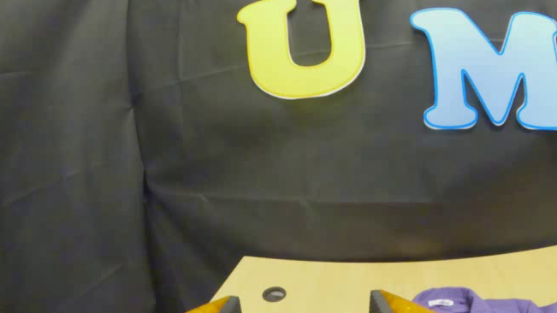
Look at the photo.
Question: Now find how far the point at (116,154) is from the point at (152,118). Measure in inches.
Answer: 8.4 in.

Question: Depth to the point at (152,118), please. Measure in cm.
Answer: 92.1 cm.

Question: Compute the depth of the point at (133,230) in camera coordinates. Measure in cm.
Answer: 93.5 cm.

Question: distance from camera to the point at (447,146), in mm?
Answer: 570 mm.

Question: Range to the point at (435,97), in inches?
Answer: 22.1 in.

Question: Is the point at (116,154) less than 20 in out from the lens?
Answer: No.

